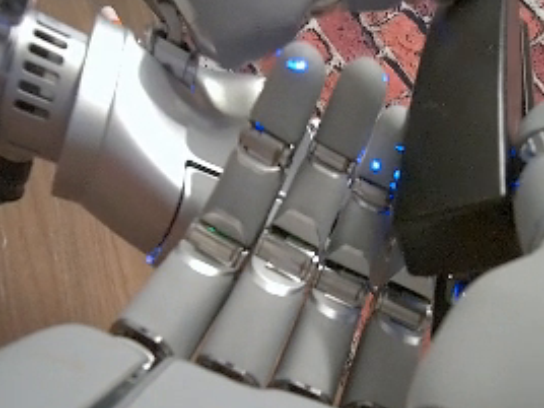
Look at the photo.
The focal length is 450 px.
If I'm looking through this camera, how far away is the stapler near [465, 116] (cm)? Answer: 11.1
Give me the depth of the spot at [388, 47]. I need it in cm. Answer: 76.3
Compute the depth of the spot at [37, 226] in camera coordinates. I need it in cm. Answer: 29.3
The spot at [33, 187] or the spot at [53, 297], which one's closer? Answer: spot at [53, 297]
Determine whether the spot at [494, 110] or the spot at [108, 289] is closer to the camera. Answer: spot at [494, 110]
